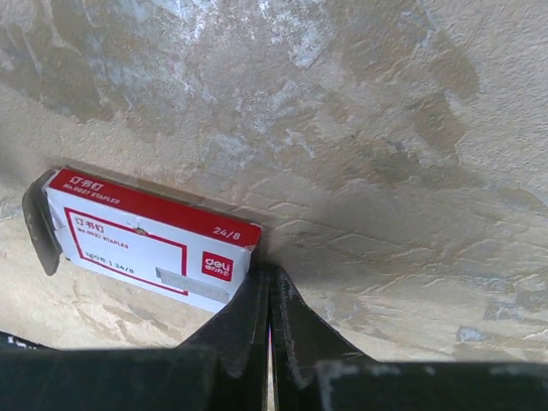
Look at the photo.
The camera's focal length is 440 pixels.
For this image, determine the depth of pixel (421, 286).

about 133 mm

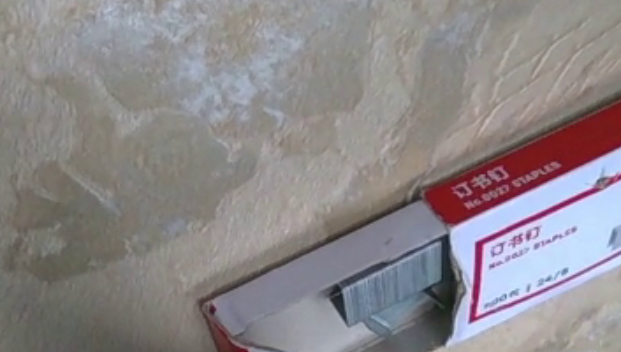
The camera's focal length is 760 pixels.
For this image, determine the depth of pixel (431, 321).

about 146 mm

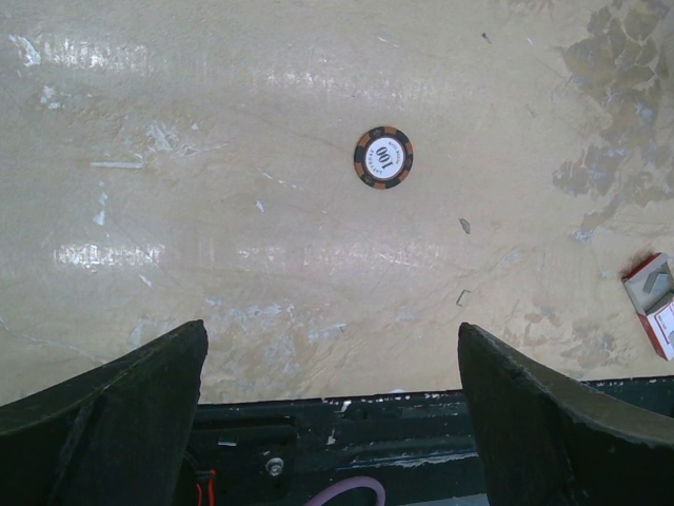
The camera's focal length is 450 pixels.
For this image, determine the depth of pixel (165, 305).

about 287 mm

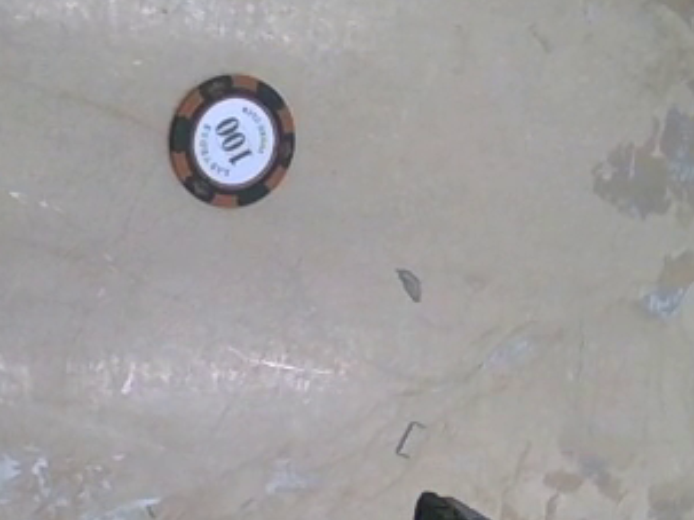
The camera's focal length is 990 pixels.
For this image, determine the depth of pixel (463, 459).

about 372 mm

